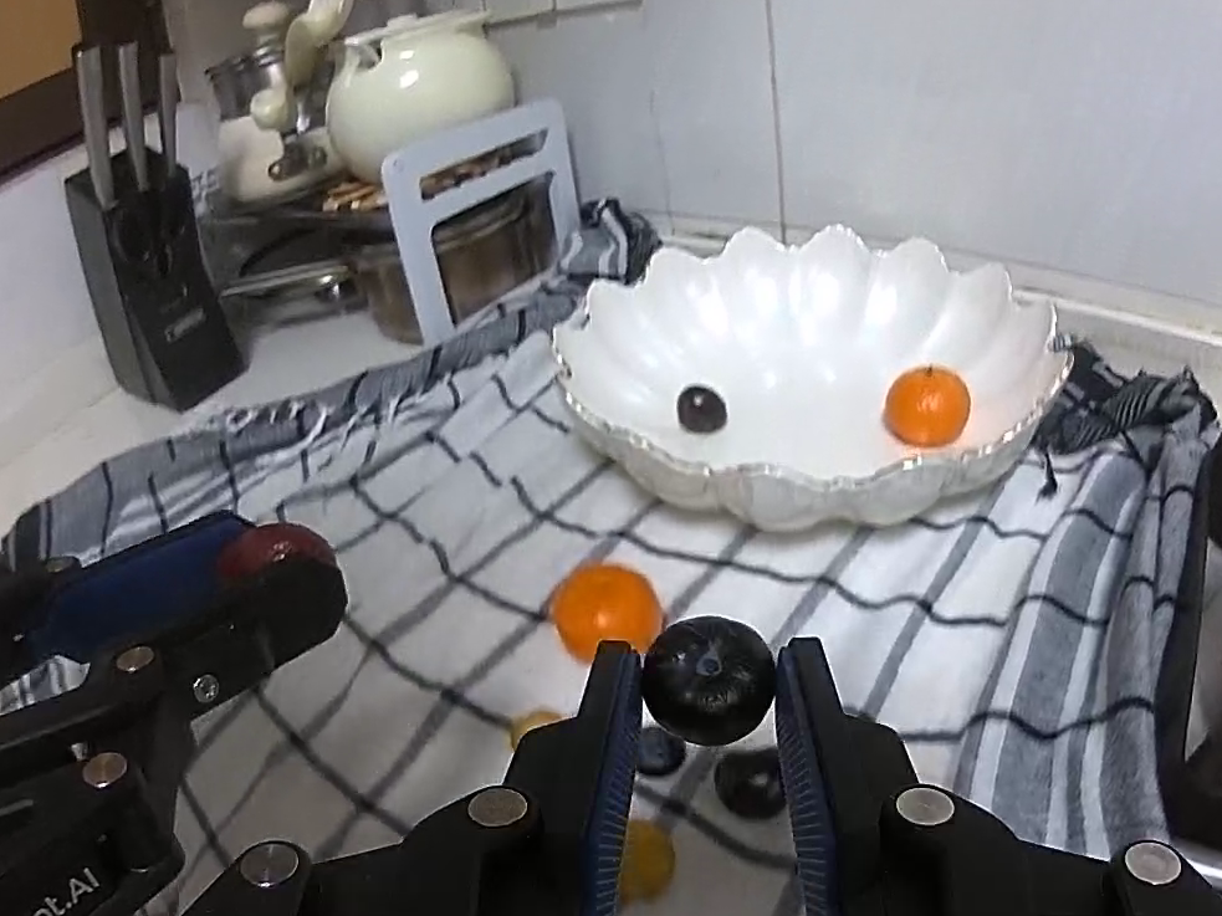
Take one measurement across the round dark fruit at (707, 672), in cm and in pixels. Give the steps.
Physical span ≈ 2.3 cm
Edge pixels: (707, 615), (707, 747)
Apparent span = 747 - 615 = 132 px
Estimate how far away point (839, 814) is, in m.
0.078
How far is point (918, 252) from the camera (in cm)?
49.4
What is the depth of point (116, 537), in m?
0.407
